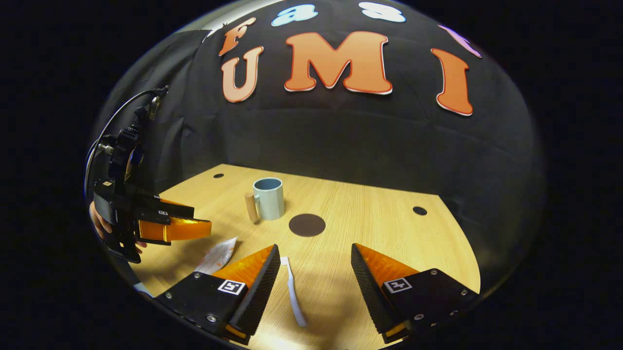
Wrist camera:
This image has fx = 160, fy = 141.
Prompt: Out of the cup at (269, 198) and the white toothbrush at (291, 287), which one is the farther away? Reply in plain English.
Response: The cup is deeper.

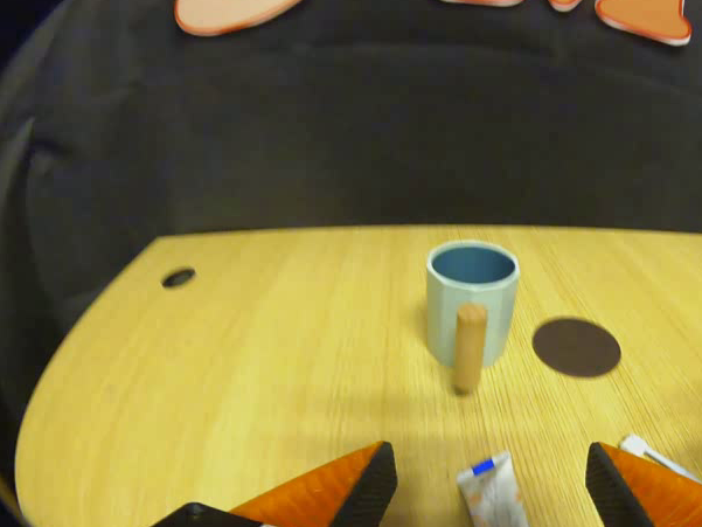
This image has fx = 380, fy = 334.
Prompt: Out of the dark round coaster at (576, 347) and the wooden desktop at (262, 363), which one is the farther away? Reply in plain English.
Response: The wooden desktop is deeper.

